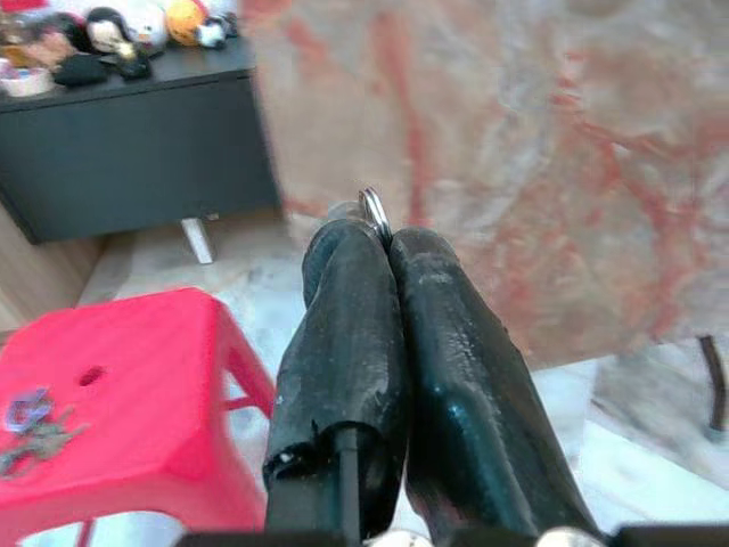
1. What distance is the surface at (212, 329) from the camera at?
55.6 centimeters from the camera.
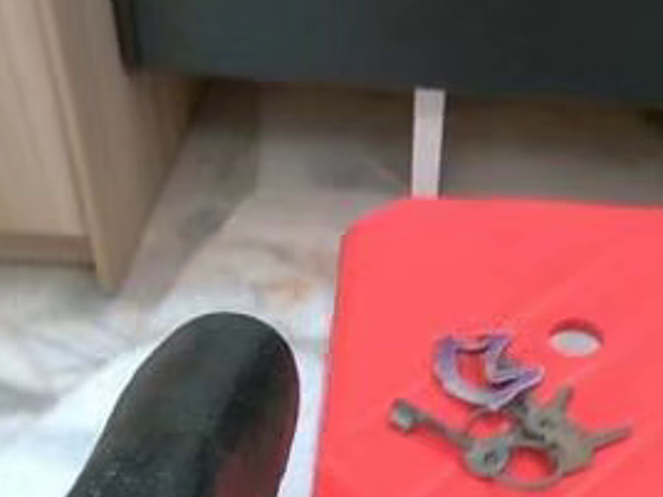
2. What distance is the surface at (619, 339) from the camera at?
52.0 centimeters from the camera.
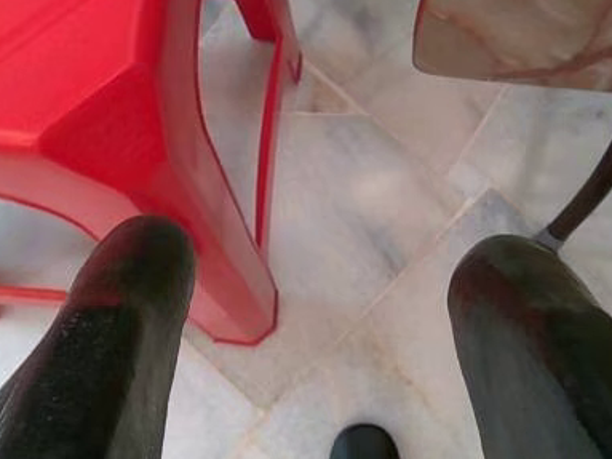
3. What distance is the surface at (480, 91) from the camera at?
73.1 centimeters from the camera.
